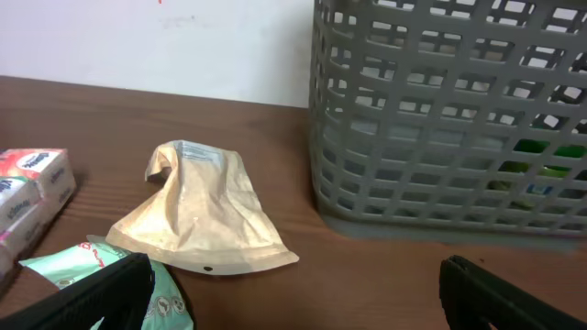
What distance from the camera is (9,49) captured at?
0.564 m

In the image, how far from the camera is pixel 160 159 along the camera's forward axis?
328 millimetres

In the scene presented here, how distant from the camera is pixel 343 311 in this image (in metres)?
0.260

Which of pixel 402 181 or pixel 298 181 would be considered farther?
pixel 298 181

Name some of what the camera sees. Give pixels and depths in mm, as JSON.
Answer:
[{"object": "basket", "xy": [440, 137], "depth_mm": 249}]

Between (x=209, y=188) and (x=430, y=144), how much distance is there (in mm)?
221

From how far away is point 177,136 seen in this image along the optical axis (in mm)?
476

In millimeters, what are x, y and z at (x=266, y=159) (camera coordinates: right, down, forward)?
(-44, -9, 449)

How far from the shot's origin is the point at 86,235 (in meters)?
0.292

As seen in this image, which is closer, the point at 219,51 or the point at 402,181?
the point at 402,181

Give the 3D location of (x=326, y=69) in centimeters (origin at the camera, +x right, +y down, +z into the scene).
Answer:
(2.5, -7.9, 24.4)

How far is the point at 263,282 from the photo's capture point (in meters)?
0.273

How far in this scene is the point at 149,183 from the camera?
0.370m

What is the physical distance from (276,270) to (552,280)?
11.82 inches

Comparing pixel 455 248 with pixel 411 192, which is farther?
pixel 455 248

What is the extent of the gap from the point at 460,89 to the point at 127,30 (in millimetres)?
577

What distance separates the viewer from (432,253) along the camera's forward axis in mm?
331

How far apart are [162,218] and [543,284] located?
1.285ft
